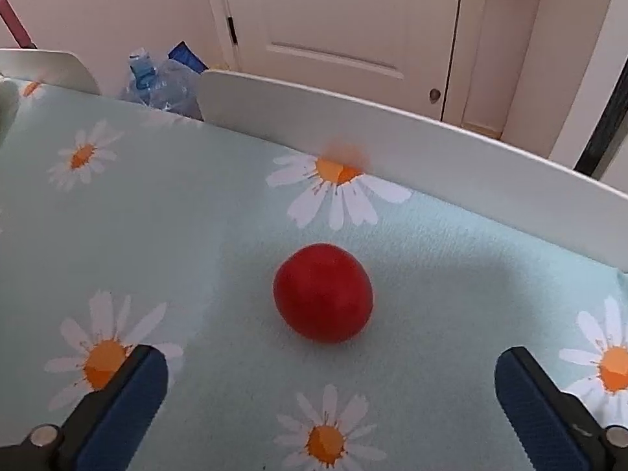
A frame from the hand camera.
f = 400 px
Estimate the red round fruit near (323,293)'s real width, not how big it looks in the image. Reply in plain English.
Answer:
The red round fruit near (323,293): about 3.3 centimetres.
